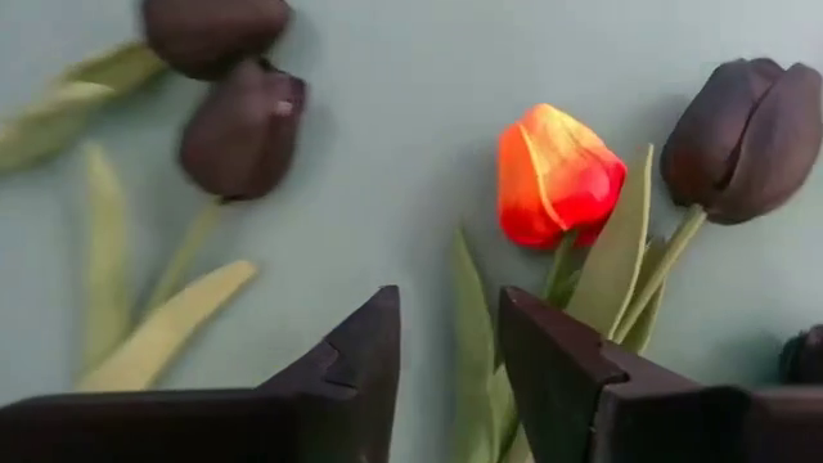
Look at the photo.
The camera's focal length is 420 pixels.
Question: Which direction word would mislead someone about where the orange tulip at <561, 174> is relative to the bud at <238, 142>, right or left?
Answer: Left

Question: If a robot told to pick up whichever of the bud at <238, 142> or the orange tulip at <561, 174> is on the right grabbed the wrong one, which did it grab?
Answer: The bud

